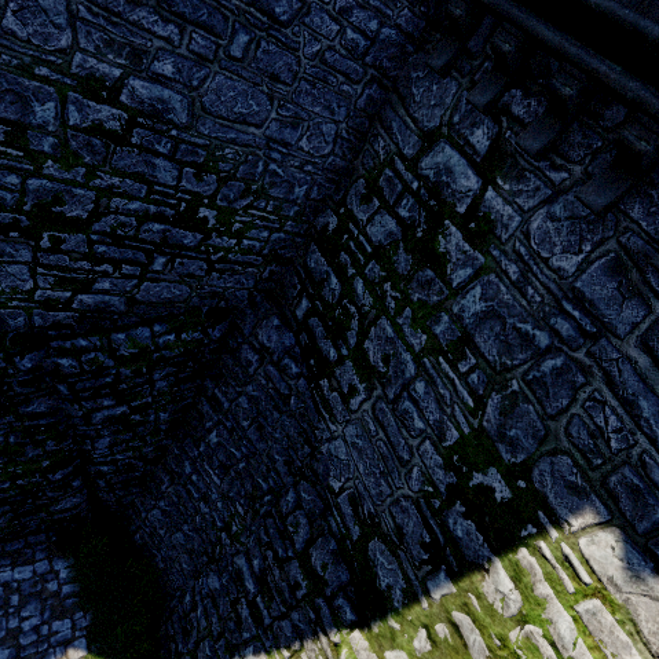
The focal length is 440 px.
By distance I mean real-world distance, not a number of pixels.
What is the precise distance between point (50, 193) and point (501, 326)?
19.6ft

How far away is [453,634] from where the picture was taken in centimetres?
544

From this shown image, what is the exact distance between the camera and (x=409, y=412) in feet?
20.2

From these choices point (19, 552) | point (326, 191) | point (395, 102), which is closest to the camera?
point (395, 102)

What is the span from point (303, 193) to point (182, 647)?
9.51m

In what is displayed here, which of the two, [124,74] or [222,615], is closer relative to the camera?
[124,74]

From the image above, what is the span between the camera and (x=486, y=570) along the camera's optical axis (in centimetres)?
511

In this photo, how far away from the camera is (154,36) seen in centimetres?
510

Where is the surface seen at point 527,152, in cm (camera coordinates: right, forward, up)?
(218, 470, 193)

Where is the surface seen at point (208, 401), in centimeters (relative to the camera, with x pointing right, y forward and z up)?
(-257, 965, -156)

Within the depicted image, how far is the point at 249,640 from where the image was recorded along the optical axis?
323 inches

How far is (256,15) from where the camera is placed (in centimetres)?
530

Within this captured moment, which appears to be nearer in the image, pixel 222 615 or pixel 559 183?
pixel 559 183

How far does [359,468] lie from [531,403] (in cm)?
311

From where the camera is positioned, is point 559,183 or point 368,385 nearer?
point 559,183

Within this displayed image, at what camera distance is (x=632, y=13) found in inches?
144

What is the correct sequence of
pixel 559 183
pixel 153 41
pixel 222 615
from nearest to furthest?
pixel 559 183, pixel 153 41, pixel 222 615

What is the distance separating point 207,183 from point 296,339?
10.3 ft

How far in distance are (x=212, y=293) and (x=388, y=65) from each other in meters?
4.87

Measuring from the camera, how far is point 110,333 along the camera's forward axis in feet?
26.1

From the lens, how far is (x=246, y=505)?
29.0ft

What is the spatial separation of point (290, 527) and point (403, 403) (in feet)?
11.2

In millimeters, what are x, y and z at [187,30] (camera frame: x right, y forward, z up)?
(-1586, 5167, 3381)
